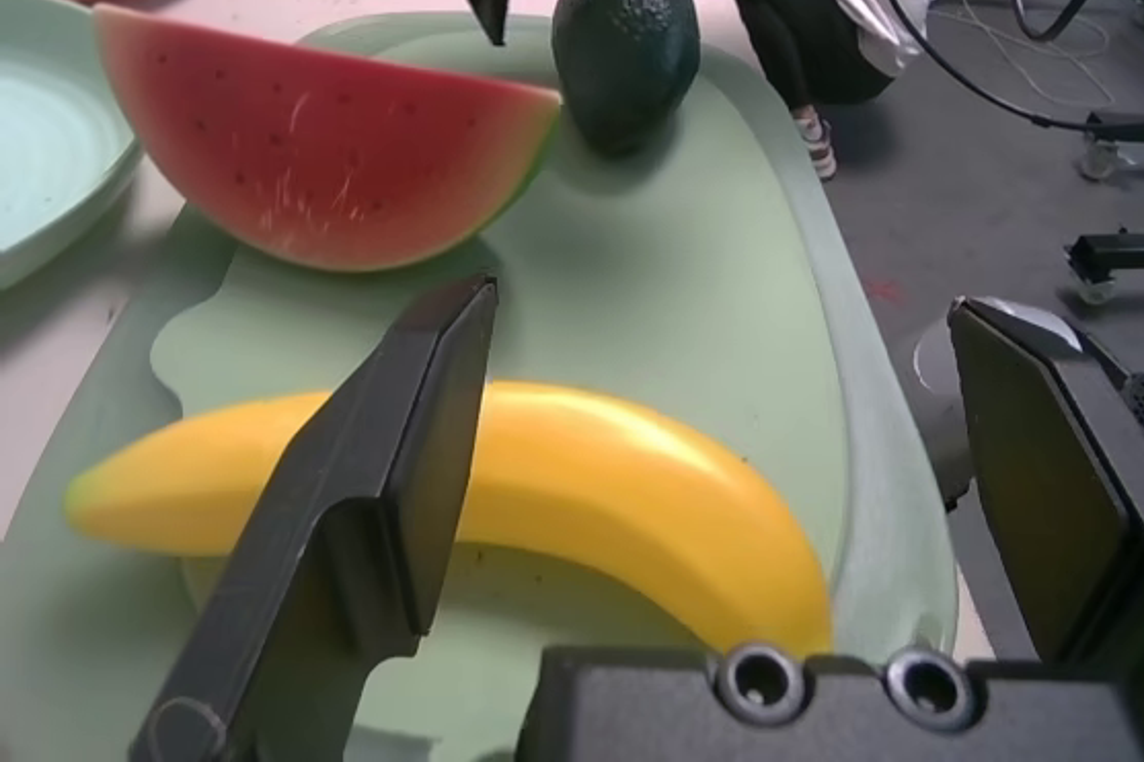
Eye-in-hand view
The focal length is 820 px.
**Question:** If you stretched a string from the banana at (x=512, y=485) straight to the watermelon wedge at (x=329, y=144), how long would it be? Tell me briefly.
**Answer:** 103 millimeters or so.

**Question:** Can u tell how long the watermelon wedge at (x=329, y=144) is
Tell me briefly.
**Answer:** Approximately 101 millimeters.

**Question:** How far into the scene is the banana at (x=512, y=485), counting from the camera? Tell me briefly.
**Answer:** 159 millimeters, roughly.

